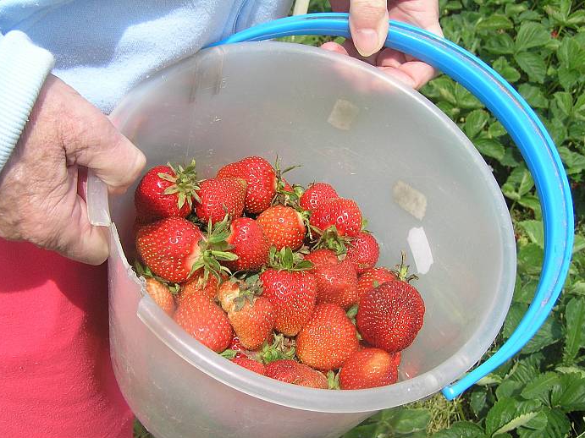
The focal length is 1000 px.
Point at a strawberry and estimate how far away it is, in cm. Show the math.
Position in the image: (181, 249)
Endpoints: (136, 245), (236, 257)
Apparent size = √((236 − 136)² + (257 − 245)²) = 101 px
Actual size ≈ 5.9 cm
Depth = focal length × actual size / apparent size = 1000 × 5.9 / 101 = 58.4 cm
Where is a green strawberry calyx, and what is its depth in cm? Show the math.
Position in the image: (183, 183)
Endpoints: (177, 166), (190, 206)
Apparent size = √((190 − 177)² + (206 − 166)²) = 42 px
Actual size ≈ 2.6 cm
Depth = focal length × actual size / apparent size = 1000 × 2.6 / 42 = 61.9 cm
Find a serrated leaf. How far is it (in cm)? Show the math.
Position in the image: (574, 326)
Endpoints: (570, 360), (577, 298)
Apparent size = √((577 − 570)² + (360 − 298)²) = 62 px
Actual size ≈ 4.7 cm
Depth = focal length × actual size / apparent size = 1000 × 4.7 / 62 = 75.8 cm
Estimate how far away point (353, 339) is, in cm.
63.3
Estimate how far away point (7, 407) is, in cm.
58.3
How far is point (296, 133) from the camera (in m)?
0.671
